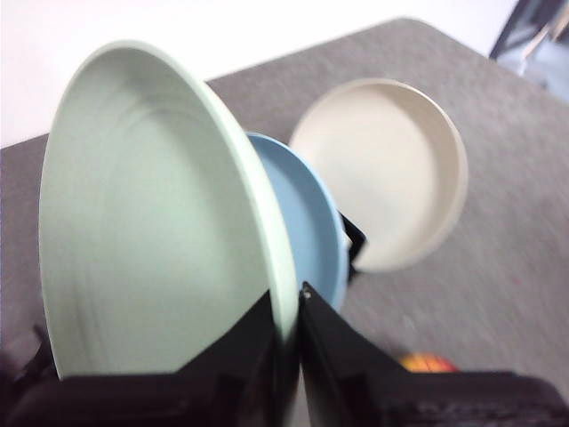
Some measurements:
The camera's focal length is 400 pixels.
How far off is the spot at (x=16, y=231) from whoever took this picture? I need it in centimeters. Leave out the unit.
44.4
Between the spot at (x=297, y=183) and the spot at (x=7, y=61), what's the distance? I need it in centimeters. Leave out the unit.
36.7
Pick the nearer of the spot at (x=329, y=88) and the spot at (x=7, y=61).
spot at (x=7, y=61)
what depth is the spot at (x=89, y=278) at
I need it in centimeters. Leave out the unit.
21.6
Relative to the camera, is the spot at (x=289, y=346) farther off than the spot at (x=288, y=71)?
no
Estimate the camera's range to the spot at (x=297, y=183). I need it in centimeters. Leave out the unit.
31.3
